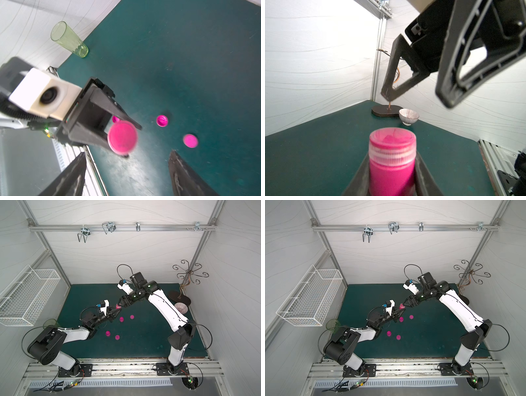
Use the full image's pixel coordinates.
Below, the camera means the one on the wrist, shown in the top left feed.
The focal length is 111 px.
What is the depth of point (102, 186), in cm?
37.7
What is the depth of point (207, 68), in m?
0.349
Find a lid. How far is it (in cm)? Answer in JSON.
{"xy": [122, 137], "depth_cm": 11.7}
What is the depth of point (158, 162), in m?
0.335
